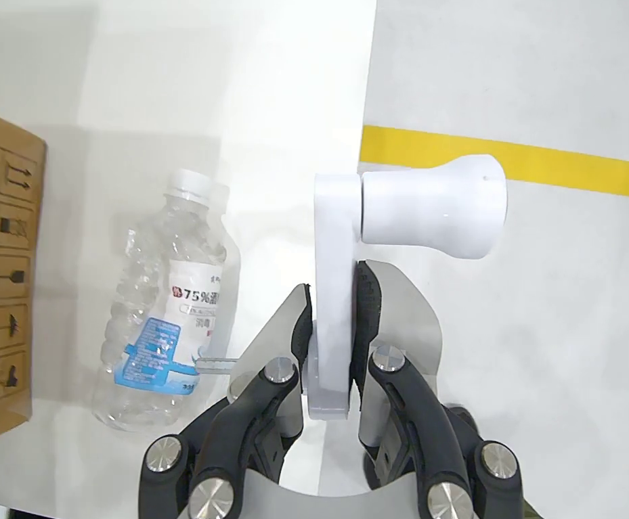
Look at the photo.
<question>In this image, is the spot at (38, 411) over 680 millimeters away from the camera? Answer yes or no.</question>
<answer>no</answer>
<question>whats closer to the camera the spot at (228, 346) or the spot at (486, 215)</question>
<answer>I'd say the spot at (486, 215).</answer>
<question>Looking at this photo, what's the depth of the spot at (325, 359)? (in millimeters)</question>
<answer>The camera is 111 millimeters from the spot at (325, 359).</answer>
<question>The spot at (577, 21): how much farther than the spot at (179, 384)? (in millimeters)</question>
<answer>Close to 681 millimeters.</answer>
<question>Give an estimate of the distance between the spot at (300, 499) and the spot at (38, 411). (in millimeters)</question>
<answer>Around 327 millimeters.</answer>
